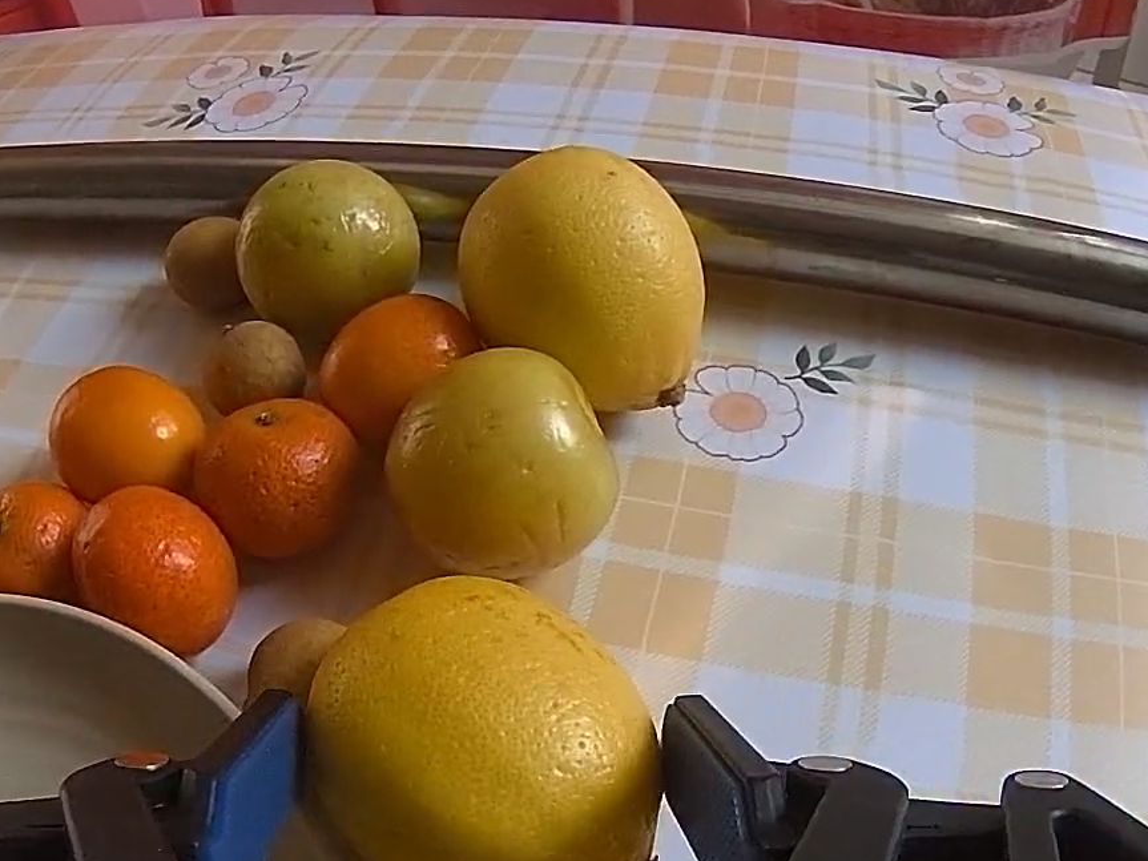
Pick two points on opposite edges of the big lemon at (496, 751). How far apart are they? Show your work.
Actual span ≈ 4.7 cm
Endpoints: (315, 809), (646, 704)
Span in pixels = √((646 − 315)² + (809 − 704)²) = 347 px
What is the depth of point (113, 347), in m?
0.278
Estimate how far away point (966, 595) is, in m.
0.196
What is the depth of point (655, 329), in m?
0.209
